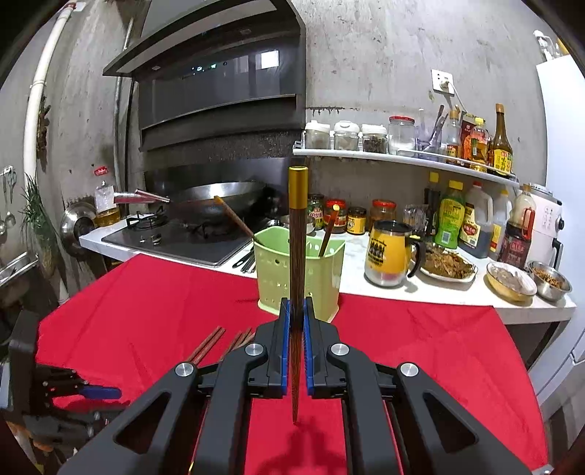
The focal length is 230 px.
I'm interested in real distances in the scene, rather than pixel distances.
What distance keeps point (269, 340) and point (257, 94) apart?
0.86 meters

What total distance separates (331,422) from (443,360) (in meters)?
0.20

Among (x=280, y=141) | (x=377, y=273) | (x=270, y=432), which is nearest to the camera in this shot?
(x=270, y=432)

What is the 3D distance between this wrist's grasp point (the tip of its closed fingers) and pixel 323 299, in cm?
21.8

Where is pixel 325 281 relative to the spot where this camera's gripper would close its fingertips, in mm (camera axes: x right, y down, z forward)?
(44, 10, 197)

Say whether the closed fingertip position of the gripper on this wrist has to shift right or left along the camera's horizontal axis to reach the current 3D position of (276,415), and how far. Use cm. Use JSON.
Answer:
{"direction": "left", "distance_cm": 2.2}

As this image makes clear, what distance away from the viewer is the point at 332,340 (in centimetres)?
8.4

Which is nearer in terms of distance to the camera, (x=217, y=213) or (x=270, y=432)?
(x=270, y=432)

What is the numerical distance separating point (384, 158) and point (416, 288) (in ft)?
1.25

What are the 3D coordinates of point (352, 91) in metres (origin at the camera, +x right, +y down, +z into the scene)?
(0.203, -0.561, 0.640)

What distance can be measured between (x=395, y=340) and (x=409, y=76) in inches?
32.83

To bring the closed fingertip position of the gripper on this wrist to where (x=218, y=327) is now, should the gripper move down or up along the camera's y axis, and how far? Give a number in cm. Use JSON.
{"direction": "down", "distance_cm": 9.5}

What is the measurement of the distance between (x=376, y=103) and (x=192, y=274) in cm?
79.4

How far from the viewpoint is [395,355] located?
0.29 meters

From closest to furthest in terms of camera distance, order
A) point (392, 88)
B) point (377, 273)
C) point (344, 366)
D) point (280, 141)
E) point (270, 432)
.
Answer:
point (344, 366), point (270, 432), point (377, 273), point (392, 88), point (280, 141)

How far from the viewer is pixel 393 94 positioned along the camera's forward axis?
599 millimetres

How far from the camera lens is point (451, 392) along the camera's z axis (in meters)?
0.21

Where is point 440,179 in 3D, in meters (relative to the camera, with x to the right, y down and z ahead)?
(0.503, -0.243, 0.638)

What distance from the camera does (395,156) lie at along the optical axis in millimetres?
576

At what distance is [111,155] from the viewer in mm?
920

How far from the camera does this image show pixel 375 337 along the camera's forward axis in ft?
1.08

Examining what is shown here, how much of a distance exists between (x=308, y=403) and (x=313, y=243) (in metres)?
0.26

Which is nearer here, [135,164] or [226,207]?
[226,207]

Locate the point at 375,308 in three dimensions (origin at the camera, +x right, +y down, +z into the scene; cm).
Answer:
(15.4, 11.2, 40.2)

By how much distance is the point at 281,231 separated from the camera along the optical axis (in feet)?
1.36

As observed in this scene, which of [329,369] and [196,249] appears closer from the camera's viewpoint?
[329,369]

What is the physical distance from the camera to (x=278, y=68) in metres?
0.62
